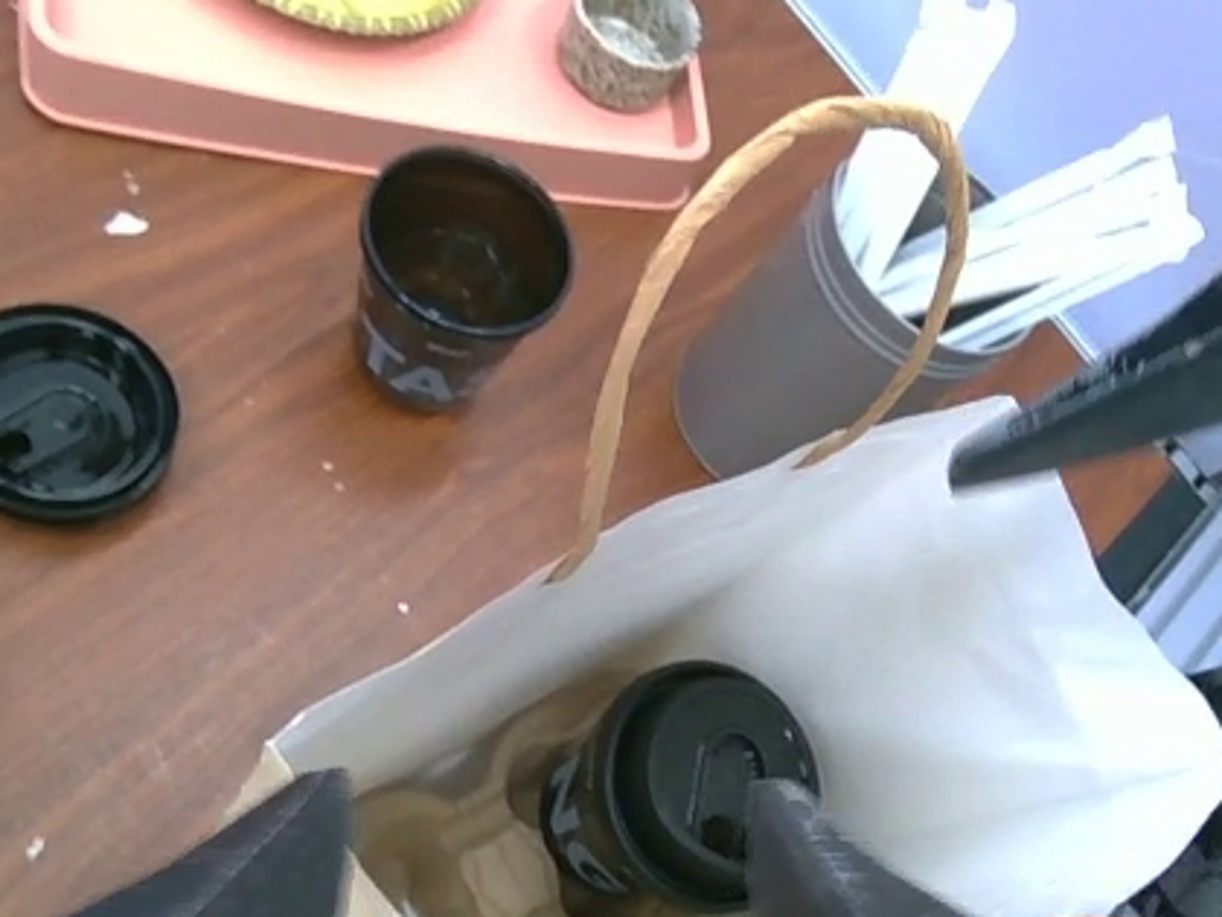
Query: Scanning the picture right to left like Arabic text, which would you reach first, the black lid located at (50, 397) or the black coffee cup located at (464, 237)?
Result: the black coffee cup
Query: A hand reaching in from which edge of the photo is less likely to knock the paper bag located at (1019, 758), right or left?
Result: left
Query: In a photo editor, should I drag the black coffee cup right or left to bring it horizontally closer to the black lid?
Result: left
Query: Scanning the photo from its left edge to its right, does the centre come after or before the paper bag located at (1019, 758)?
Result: before
